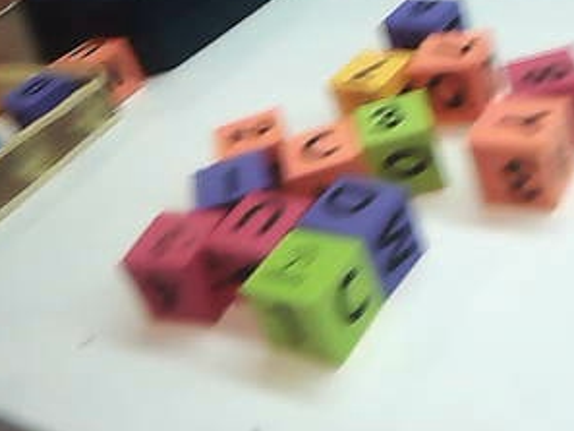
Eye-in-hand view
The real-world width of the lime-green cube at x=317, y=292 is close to 6.8 cm.
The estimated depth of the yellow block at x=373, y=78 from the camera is 63.9 cm.
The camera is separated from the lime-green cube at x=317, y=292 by 45.9 cm.
